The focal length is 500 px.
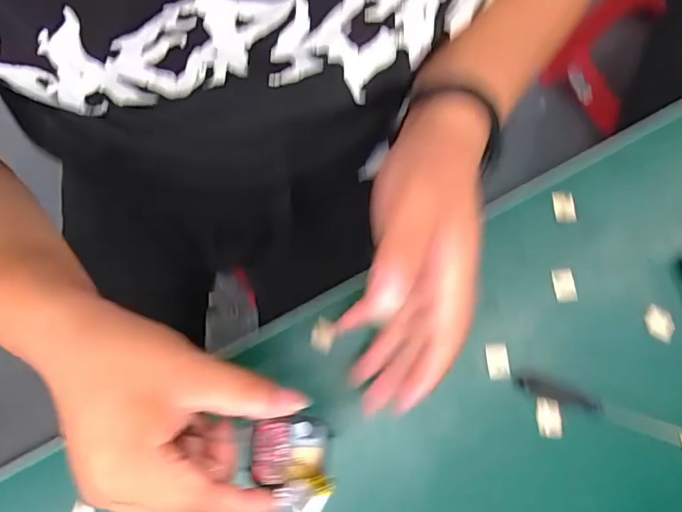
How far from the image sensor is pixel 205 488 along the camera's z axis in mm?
238

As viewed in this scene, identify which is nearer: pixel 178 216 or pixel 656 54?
pixel 178 216

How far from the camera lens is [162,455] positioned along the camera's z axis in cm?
23.4

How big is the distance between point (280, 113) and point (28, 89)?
0.518 feet

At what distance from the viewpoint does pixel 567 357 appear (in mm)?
365

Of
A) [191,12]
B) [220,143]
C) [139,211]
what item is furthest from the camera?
[139,211]

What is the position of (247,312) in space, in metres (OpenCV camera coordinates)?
(-0.206, 0.123, 1.111)

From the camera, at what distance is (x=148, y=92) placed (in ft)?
1.023

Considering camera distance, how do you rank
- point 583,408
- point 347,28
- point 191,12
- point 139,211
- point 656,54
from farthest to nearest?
point 656,54
point 139,211
point 583,408
point 347,28
point 191,12

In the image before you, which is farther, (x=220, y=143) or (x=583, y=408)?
(x=220, y=143)

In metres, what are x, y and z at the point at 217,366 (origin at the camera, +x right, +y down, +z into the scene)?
(-0.064, 0.057, 0.262)

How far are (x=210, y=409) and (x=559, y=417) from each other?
247 mm

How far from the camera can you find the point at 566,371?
0.363 m

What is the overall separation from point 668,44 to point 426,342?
2.445 ft

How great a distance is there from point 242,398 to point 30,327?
118 millimetres

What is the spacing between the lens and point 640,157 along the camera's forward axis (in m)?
0.406

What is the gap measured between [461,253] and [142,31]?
0.204 meters

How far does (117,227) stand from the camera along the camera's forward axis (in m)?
0.542

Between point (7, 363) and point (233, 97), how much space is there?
1114 millimetres

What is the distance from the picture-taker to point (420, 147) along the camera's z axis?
26.7 cm

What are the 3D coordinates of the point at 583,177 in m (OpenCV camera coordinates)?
(0.193, -0.063, 0.401)

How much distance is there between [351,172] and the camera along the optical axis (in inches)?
20.79

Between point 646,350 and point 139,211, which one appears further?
point 139,211
